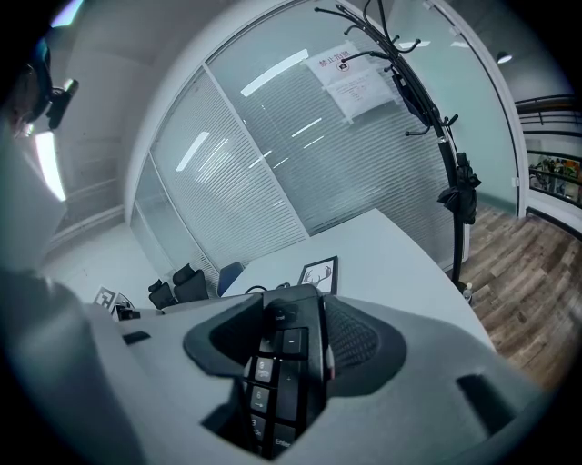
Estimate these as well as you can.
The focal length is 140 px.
> What is the depth value of the point at (379, 118)?
A) 52.7 cm
B) 98.4 cm
A)
> Measure how much further back the point at (202, 213) is relative to the point at (337, 126).
A) 47.8 cm
B) 73.1 cm
A)
> At what distance from the camera does the point at (327, 127) appear?
A) 62.7 cm
B) 32.1 cm
A)
> Between the point at (351, 254) and the point at (308, 196), which is nearer the lens?
A) the point at (308, 196)
B) the point at (351, 254)
B)
> From the camera, how far is the point at (369, 237)?
A) 50.0 cm
B) 13.3 cm
C) 20.7 cm
D) 32.2 cm
A)
> Estimate the true distance between the point at (337, 126) and the point at (327, 127).
A) 16.0 cm
B) 3.1 cm
C) 9.3 cm
D) 5.4 cm
D)
